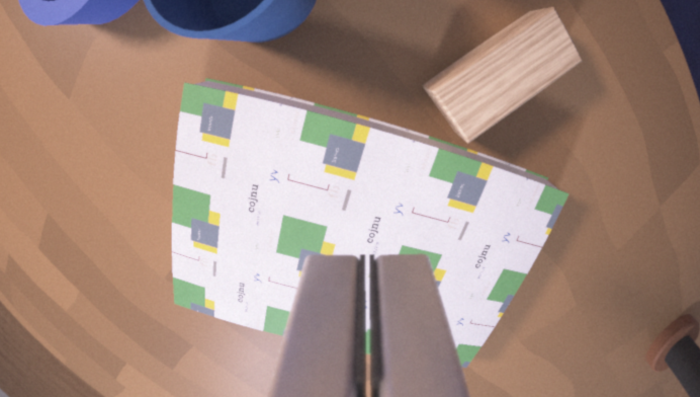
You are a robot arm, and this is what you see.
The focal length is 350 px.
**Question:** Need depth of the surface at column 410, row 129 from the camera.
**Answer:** 21 cm or so.

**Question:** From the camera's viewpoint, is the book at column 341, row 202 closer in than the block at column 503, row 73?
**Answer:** no

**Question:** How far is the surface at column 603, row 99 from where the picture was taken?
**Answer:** The surface at column 603, row 99 sits about 19 cm away.

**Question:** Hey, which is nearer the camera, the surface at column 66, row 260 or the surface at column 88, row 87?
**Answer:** The surface at column 88, row 87 is the nearer one.

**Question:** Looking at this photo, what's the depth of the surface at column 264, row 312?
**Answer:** Close to 23 cm.

